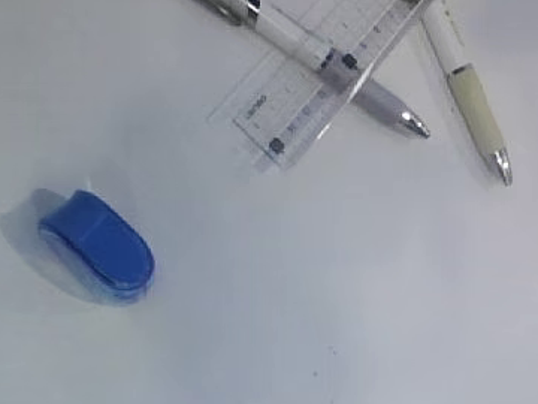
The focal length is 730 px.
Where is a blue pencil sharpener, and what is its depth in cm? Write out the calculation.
Position in the image: (97, 243)
Opposite edges: (61, 205), (141, 294)
Size in the image = √((141 - 61)² + (294 - 205)²) = 120 px
True size ≈ 3.8 cm
Depth = focal length × true size / size in the image = 730 × 3.8 / 120 = 23.1 cm
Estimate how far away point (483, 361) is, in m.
0.32
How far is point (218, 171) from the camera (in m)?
0.28
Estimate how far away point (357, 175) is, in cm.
30.4
